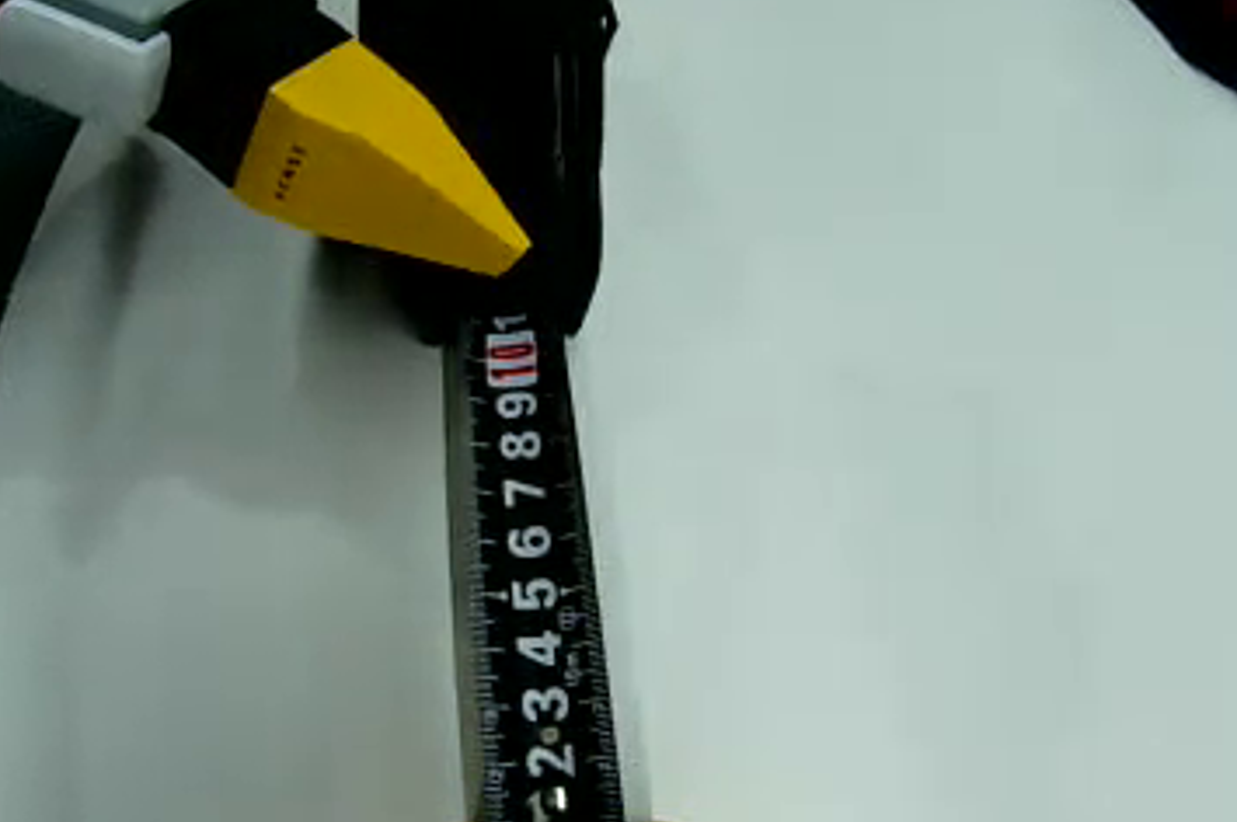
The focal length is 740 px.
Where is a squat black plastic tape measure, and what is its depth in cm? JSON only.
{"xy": [548, 792], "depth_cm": 10.9}
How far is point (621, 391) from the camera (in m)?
0.164
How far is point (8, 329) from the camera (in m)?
0.174
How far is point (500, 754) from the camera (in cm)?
11.1
